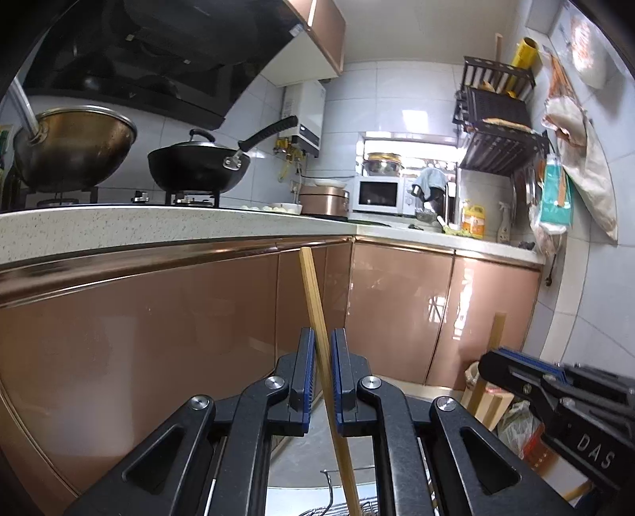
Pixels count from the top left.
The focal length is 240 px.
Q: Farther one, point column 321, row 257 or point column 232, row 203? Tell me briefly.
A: Point column 232, row 203.
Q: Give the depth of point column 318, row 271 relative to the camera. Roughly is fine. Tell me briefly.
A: Estimated at 30 inches.
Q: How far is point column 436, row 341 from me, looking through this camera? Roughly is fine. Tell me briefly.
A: Depth: 38 inches.
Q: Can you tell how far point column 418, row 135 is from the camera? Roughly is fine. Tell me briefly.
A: Roughly 54 inches.
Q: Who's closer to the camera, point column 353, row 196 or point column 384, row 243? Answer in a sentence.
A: Point column 384, row 243 is the nearer one.
